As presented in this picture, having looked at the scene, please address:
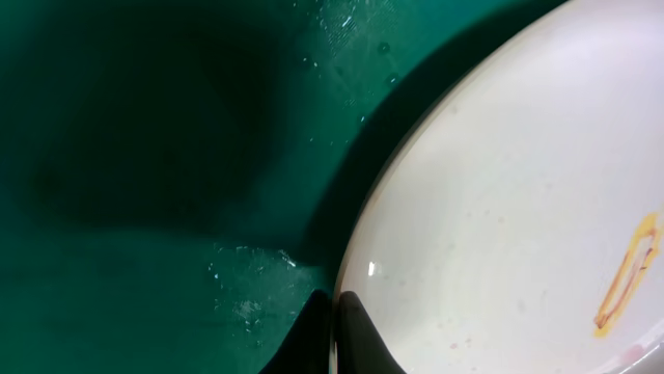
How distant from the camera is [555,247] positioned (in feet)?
0.401

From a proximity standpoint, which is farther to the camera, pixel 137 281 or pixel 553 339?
pixel 553 339

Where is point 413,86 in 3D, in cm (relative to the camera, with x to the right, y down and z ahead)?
(2.1, -2.7, 8.8)

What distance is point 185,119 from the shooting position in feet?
0.273

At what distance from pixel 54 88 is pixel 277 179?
5.5cm

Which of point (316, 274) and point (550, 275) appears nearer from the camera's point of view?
point (316, 274)

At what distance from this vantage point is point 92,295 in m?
0.096

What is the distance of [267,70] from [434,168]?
5.4 centimetres

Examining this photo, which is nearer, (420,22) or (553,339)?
(420,22)

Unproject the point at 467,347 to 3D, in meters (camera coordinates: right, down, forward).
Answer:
(0.052, 0.062, 0.131)

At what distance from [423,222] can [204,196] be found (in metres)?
0.065

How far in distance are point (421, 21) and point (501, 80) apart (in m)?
0.029

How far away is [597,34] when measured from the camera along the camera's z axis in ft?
0.307

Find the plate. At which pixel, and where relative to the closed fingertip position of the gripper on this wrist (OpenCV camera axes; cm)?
(497, 197), offset (5.4, -3.1, 1.3)

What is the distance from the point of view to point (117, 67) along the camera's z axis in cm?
7.6

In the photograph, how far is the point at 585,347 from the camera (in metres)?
0.149

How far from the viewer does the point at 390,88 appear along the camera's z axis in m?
0.087

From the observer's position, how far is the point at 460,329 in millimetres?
126
